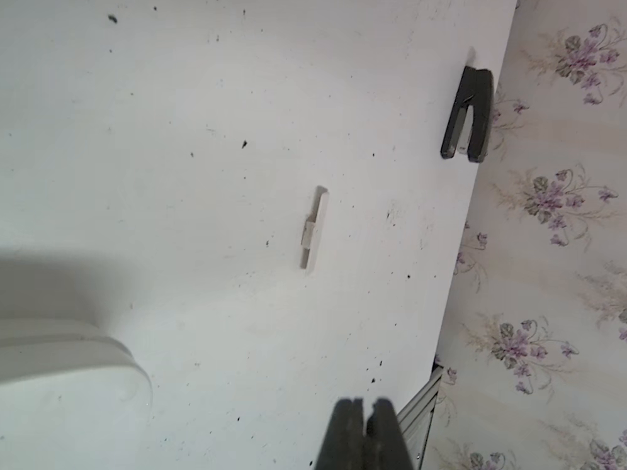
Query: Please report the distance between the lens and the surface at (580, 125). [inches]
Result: It's about 23.7 inches away.
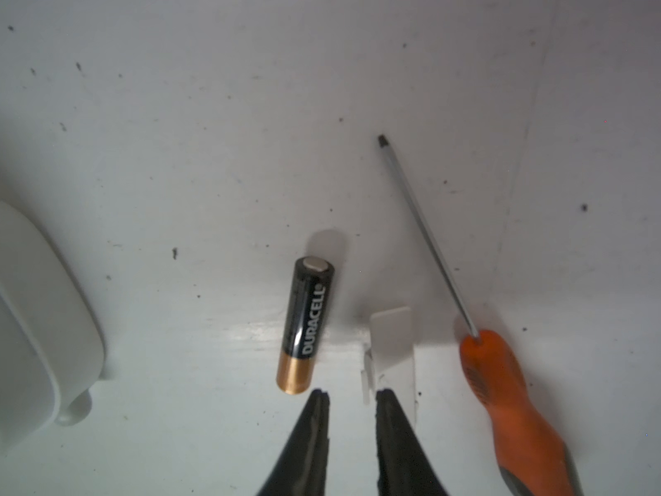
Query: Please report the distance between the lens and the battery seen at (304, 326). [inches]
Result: It's about 3.9 inches away.
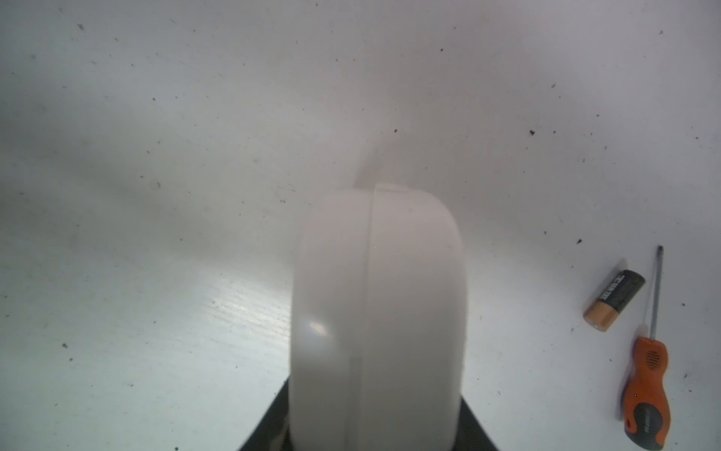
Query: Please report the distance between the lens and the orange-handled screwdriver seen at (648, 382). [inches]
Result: It's about 8.1 inches away.
